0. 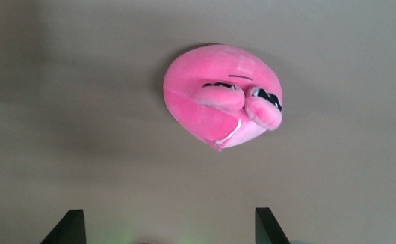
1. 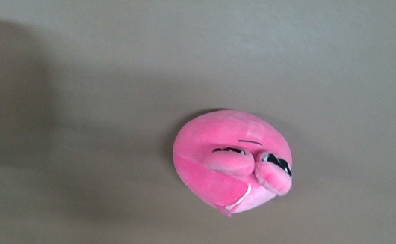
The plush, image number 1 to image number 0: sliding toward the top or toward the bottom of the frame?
Toward the top.
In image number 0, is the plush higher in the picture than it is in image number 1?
Yes.
